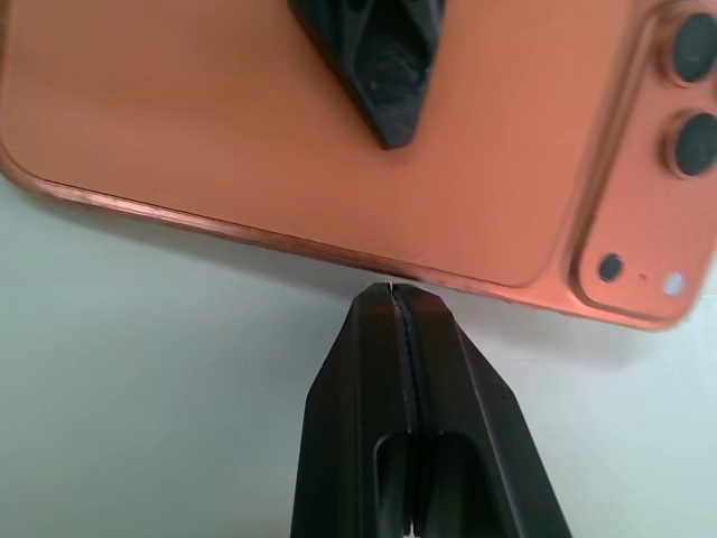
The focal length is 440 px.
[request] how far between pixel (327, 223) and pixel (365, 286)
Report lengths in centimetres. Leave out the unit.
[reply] 2.5
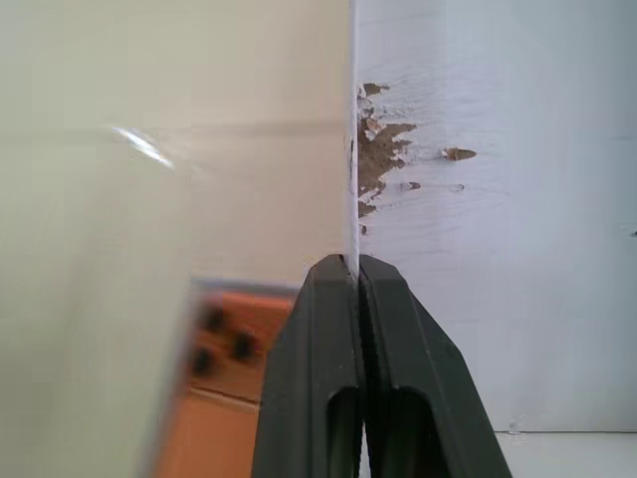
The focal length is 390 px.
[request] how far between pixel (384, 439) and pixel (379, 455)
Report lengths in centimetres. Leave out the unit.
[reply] 0.4
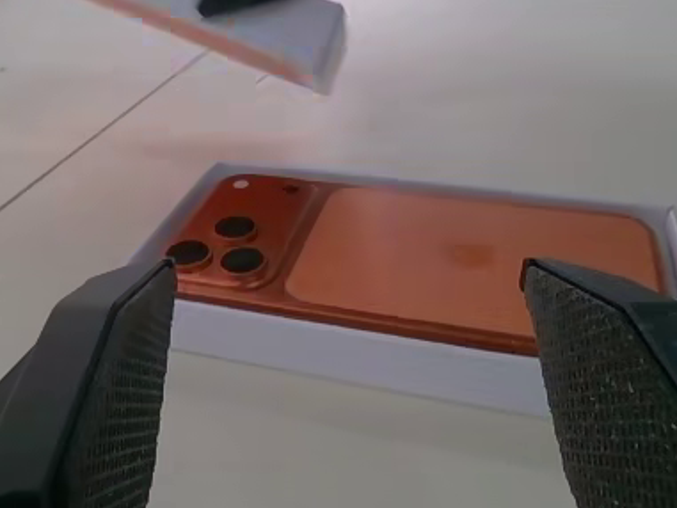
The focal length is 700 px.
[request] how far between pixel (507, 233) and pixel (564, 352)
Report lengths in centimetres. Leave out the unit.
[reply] 15.6
